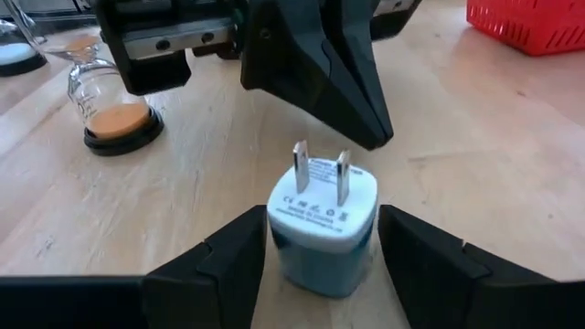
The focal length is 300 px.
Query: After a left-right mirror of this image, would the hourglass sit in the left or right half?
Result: right
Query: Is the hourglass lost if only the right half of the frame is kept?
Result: yes
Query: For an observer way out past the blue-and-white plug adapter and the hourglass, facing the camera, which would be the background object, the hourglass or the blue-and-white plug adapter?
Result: the blue-and-white plug adapter
